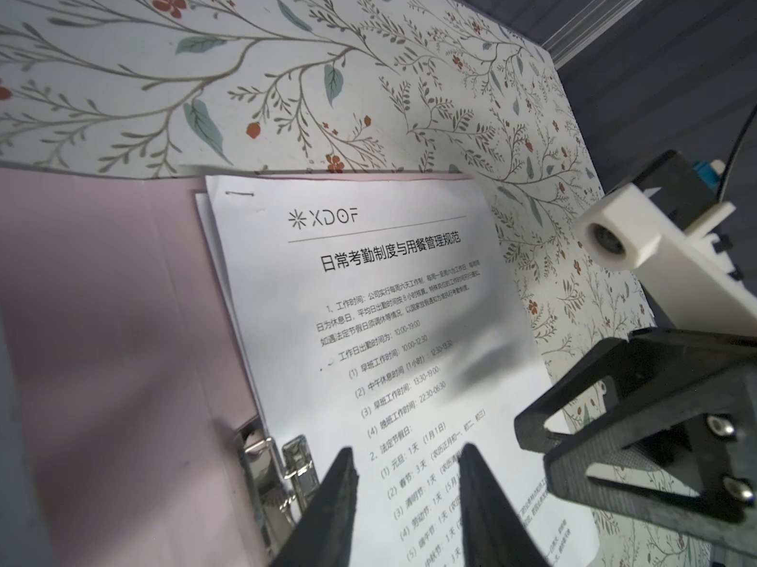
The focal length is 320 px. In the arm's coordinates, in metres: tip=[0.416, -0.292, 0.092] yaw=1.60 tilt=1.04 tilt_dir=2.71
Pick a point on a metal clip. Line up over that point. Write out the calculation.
Metal clip: pixel (283, 487)
Spot straight below the gripper: (312, 455)
Offset right in the image ≈ -0.011 m
Offset up in the image ≈ -0.011 m
Image right, in the arm's axes = (cos(yaw), sin(yaw)) = (cos(1.60), sin(1.60)) = (-0.029, 1.000)
Image up, in the arm's axes = (-sin(yaw), cos(yaw)) = (-1.000, -0.029)
Move = offset right × image right + offset up × image up = -0.011 × (-0.029, 1.000) + (-0.011) × (-1.000, -0.029) = (0.011, -0.011) m
Goal = tip + move = (0.416, -0.292) + (0.011, -0.011) = (0.427, -0.303) m
Length of the move = √(0.011² + (-0.011)²) = 0.016 m
Lined up to begin with (within 0.02 m)? 0.016 < 0.02, so yes
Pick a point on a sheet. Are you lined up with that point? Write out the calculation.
Sheet: pixel (395, 361)
Spot straight below the gripper: (312, 455)
Offset right in the image ≈ 0.045 m
Offset up in the image ≈ 0.043 m
Image right, in the arm's axes = (cos(yaw), sin(yaw)) = (cos(1.60), sin(1.60)) = (-0.029, 1.000)
Image up, in the arm's axes = (-sin(yaw), cos(yaw)) = (-1.000, -0.029)
Move = offset right × image right + offset up × image up = 0.045 × (-0.029, 1.000) + 0.043 × (-1.000, -0.029) = (-0.044, 0.044) m
Goal = tip + move = (0.416, -0.292) + (-0.044, 0.044) = (0.372, -0.248) m
Length of the move = √((-0.044)² + 0.044²) = 0.062 m
Lined up (within 0.02 m)? 0.062 ≥ 0.02, so no
